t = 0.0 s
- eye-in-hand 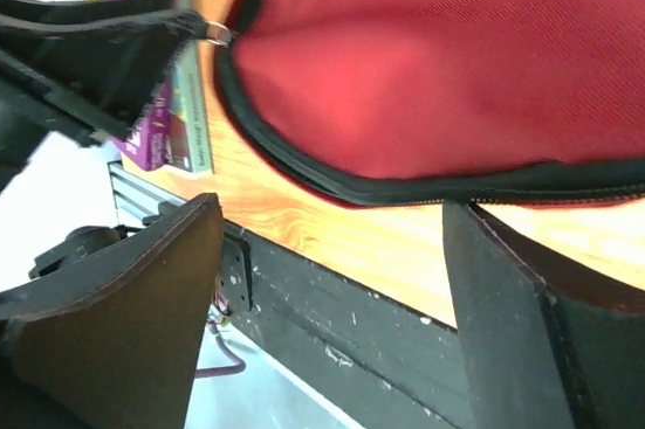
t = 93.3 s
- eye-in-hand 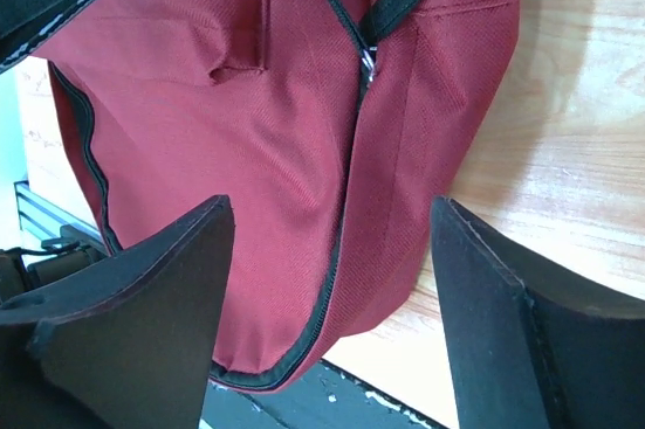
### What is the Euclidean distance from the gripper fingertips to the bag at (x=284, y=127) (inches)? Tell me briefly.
It measures 2.6 inches.

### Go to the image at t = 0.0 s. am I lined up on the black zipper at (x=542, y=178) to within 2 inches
No.

